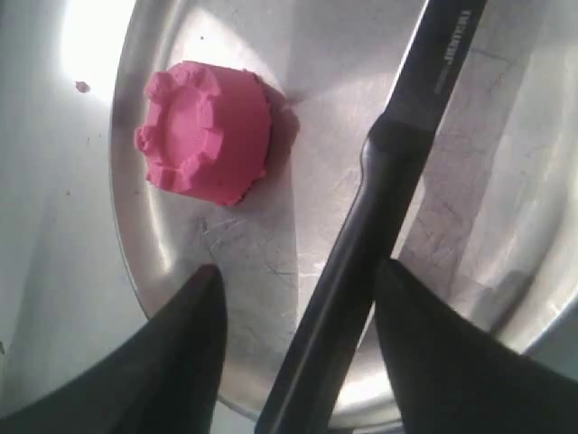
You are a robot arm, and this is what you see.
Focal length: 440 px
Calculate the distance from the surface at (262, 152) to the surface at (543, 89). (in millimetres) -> 113
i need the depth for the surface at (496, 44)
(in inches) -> 5.8
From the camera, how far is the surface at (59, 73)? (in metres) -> 0.376
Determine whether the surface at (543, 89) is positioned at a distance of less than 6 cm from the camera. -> No
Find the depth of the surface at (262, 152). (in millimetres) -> 205
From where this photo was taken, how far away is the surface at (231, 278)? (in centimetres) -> 21.4
